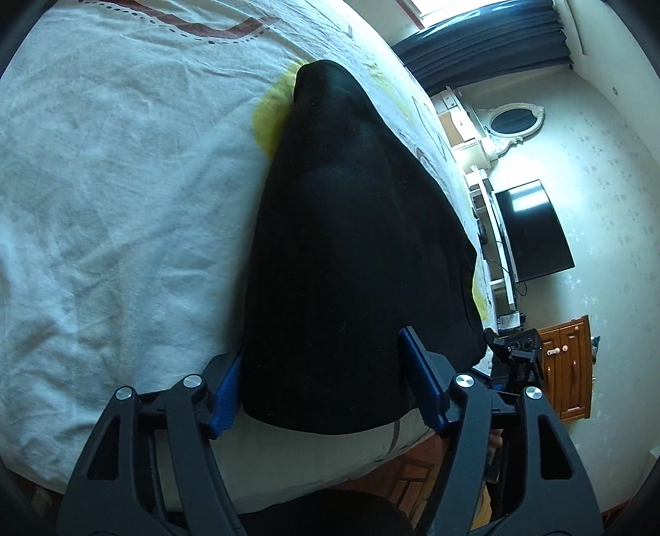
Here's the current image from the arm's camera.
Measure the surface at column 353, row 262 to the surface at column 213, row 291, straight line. About 63 millimeters.
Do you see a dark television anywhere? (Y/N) Y.
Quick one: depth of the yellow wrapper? This photo doesn't show any yellow wrapper.
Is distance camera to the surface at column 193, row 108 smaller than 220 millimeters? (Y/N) Y.
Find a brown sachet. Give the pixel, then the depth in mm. No brown sachet in view, so I can't say.
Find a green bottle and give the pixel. This photo doesn't show any green bottle.
